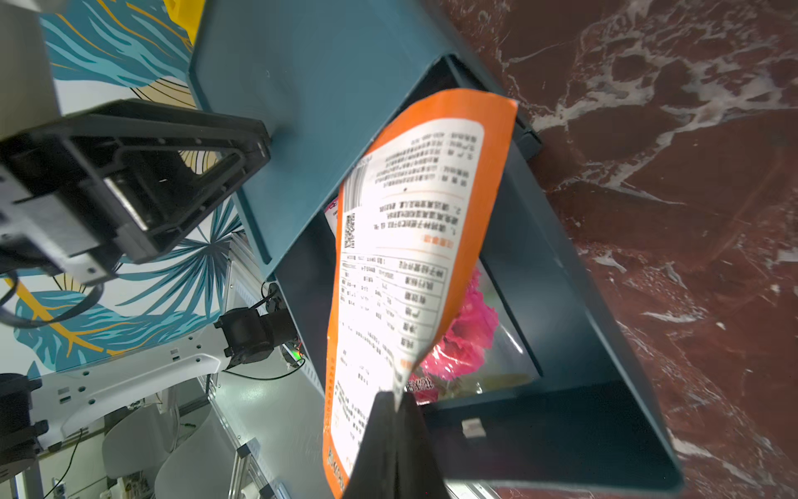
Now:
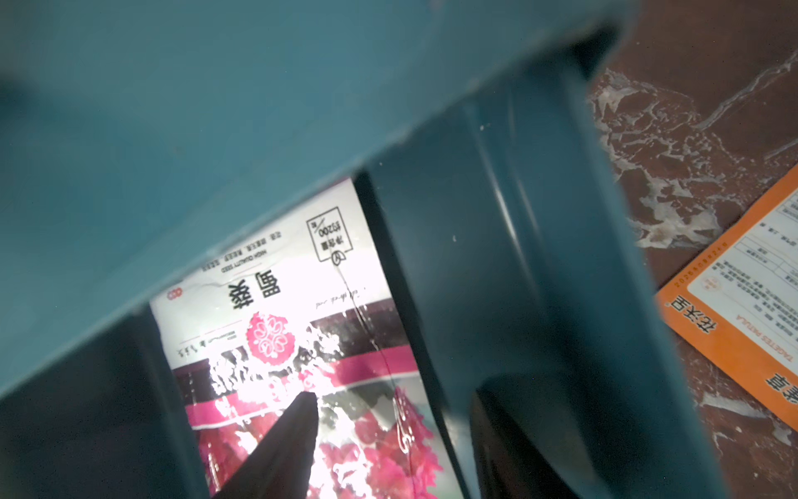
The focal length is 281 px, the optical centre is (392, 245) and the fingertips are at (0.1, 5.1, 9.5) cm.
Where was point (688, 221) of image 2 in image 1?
[737, 94]
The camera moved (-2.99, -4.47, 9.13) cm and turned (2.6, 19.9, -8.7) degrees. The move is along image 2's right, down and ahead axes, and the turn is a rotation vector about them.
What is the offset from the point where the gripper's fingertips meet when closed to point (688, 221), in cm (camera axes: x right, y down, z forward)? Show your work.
Same point in image 1: (737, 94)
Lens distortion: small
Corrected for the turn = (737, 94) rotated by (-2.6, -19.9, 8.7) degrees = (569, 180)
Shift in x = 569 − 688 = -119 px
Pixels from centre = 569 − 392 = 177 px
Depth = (focal length × move right − pixels from centre × move ahead) ÷ shift = (281 × (-2.99) − 177 × 9.13) ÷ (-119) = (-840.19 − 1616.01) ÷ (-119) = -2456.2 ÷ (-119) = 20.6 cm
Right of the camera ≈ 21.9 cm
Down from the camera ≈ -1.7 cm
Offset = (right, down, depth) − fingertips = (21.9, -1.7, 20.6) − (0.1, 5.1, 9.5) = (21.8, -6.8, 11.1) cm
Between the fingers? no
